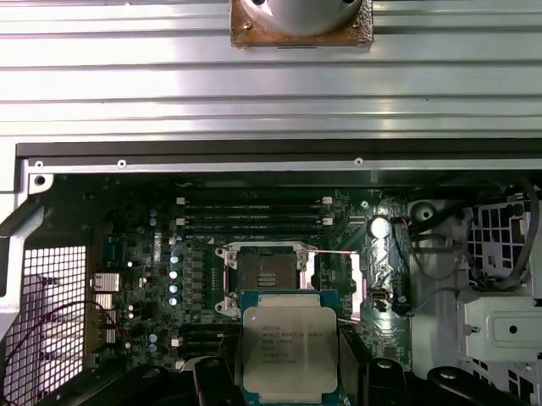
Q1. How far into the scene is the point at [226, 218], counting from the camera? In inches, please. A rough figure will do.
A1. 13 inches from the camera.

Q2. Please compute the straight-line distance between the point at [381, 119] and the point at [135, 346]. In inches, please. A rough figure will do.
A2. Approximately 14 inches.

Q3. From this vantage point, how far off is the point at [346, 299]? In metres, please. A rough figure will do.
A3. The camera is 0.33 metres from the point at [346, 299].

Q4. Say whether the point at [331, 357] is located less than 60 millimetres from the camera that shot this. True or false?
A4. false

